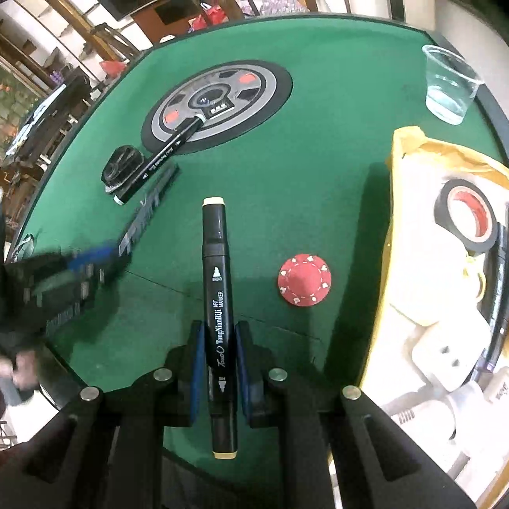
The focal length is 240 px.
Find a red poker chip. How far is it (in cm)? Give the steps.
Pixel: (304, 280)
Edges: (304, 253), (304, 307)
Span in pixels = 307 - 253 = 54 px
Physical span ~ 3.8 cm
Depth = focal length * physical span / span in pixels = 240 * 3.8 / 54 = 16.9 cm
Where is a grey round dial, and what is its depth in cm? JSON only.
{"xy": [217, 105], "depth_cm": 26.8}
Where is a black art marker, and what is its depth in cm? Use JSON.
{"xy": [216, 274], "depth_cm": 12.1}
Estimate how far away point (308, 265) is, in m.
0.163
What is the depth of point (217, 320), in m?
0.112
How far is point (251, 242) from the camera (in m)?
0.189
